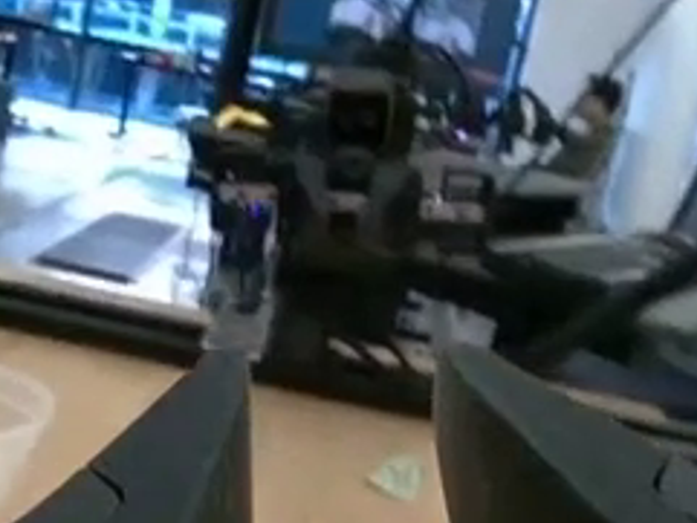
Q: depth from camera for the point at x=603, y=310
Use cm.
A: 81 centimetres
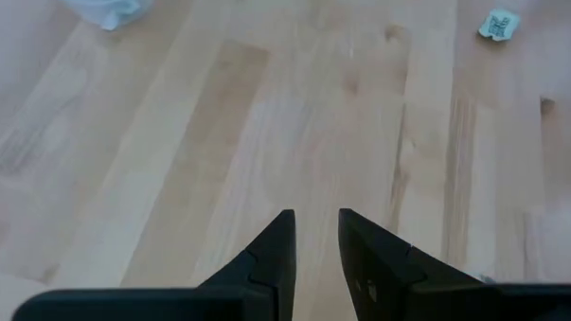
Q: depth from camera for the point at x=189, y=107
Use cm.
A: 28 centimetres
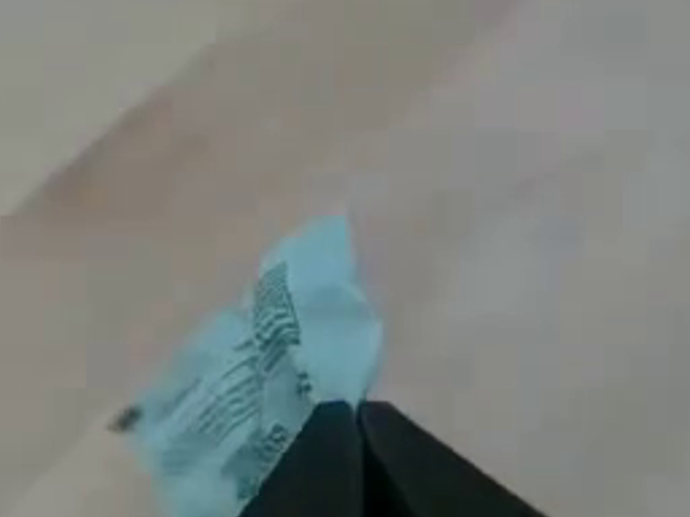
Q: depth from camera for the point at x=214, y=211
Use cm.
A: 19 centimetres
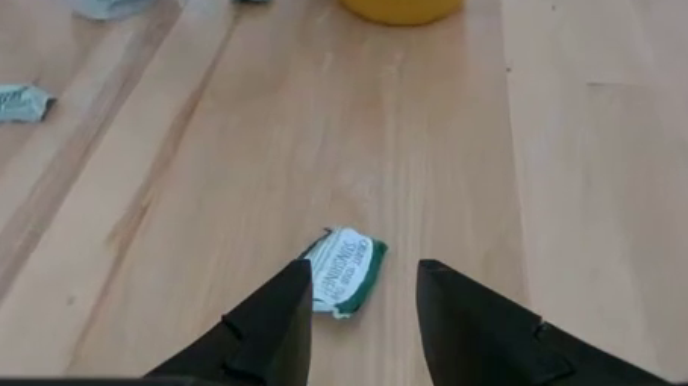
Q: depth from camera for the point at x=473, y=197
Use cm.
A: 25 centimetres
